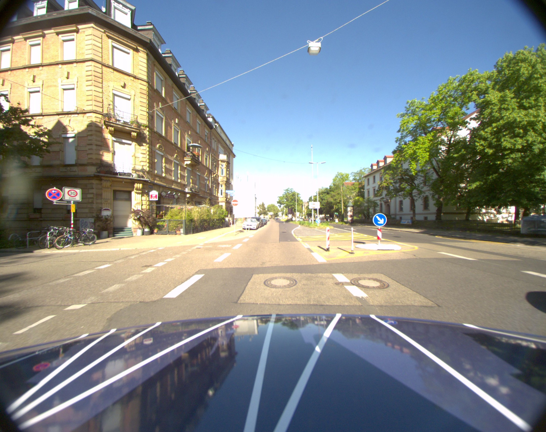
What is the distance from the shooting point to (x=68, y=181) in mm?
13775

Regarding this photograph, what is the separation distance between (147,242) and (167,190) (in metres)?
7.71

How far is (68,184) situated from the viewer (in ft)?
45.0

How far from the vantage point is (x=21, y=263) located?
24.1ft

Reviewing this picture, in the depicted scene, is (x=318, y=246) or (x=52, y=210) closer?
(x=318, y=246)

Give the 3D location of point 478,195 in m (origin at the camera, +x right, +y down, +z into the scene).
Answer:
(19.25, -2.10, 18.02)

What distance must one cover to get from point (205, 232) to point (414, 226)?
28.1m

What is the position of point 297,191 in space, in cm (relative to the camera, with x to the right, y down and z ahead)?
(691, -763, 5539)

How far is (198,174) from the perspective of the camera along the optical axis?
25675 millimetres

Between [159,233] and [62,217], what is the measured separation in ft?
20.9

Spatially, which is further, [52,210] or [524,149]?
[524,149]

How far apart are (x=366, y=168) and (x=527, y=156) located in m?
49.9

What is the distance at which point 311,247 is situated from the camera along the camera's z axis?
964 centimetres

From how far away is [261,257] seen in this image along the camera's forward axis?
8017 mm

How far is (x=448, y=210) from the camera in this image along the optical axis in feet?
101

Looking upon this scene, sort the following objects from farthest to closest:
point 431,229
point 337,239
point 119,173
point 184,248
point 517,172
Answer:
1. point 431,229
2. point 517,172
3. point 119,173
4. point 337,239
5. point 184,248

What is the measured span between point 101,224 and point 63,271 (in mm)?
9738

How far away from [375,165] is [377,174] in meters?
5.65

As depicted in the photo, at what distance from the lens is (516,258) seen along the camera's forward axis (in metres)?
7.26

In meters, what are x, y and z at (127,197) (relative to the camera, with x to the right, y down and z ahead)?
(-11.70, -1.68, 15.28)

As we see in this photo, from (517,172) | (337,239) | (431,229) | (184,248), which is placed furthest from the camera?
(431,229)

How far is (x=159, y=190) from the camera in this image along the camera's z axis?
17.2 metres

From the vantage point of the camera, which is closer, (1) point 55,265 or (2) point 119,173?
(1) point 55,265
